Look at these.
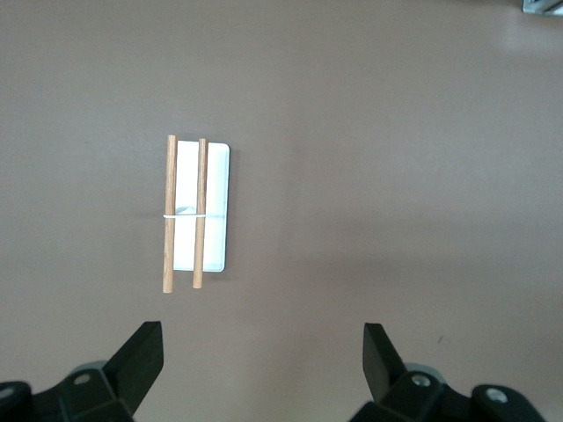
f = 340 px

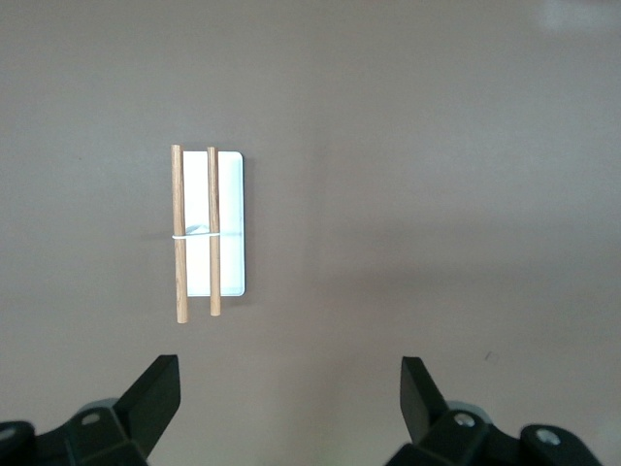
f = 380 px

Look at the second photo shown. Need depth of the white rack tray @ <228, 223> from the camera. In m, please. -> 0.62
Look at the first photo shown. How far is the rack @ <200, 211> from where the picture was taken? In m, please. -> 0.55
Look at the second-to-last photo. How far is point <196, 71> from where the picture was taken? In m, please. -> 0.62
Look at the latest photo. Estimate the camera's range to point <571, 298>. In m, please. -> 0.70
